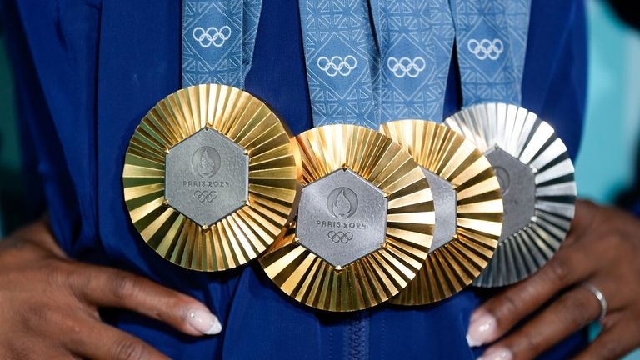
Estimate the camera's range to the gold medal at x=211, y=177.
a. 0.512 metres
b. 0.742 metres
a

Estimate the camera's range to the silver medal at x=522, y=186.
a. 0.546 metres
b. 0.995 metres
a

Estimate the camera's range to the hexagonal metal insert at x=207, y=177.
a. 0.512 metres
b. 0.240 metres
a

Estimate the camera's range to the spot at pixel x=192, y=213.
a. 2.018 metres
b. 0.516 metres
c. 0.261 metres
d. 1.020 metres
b

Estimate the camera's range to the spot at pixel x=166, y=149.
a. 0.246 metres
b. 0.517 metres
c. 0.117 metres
b

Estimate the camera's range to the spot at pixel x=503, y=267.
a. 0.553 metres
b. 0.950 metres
a

